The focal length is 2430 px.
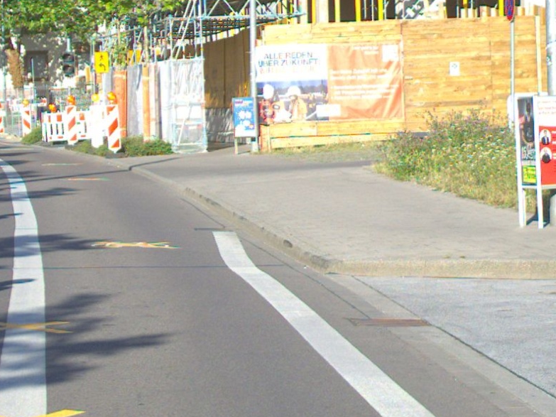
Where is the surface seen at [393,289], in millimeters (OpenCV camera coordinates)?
(878, 611, 18517)

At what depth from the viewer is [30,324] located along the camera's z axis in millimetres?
15745

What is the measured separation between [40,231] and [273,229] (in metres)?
2.51

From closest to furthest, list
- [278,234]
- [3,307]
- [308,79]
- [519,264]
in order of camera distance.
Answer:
[3,307] < [519,264] < [278,234] < [308,79]

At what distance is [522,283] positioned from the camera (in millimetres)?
18812

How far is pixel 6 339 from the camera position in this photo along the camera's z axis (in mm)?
14733

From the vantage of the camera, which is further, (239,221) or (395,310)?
(239,221)

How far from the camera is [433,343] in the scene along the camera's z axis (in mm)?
14833

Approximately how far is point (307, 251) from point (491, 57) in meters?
31.8

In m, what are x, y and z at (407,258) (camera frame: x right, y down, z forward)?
(1.06, 0.41, 20.01)

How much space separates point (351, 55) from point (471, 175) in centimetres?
2331

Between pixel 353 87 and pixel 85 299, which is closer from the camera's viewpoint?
pixel 85 299

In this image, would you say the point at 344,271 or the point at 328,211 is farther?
the point at 328,211

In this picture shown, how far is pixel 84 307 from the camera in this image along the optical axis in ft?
55.6

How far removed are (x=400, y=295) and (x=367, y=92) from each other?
119ft

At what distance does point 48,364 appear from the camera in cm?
1359

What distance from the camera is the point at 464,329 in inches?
615

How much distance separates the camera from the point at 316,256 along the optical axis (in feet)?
73.9

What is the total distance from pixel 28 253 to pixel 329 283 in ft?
14.0

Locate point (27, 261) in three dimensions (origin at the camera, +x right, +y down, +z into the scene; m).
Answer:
(-2.24, 0.47, 21.80)

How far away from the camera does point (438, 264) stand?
19831mm

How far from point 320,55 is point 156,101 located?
19.1 meters

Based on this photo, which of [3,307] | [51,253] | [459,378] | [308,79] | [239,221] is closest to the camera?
[459,378]
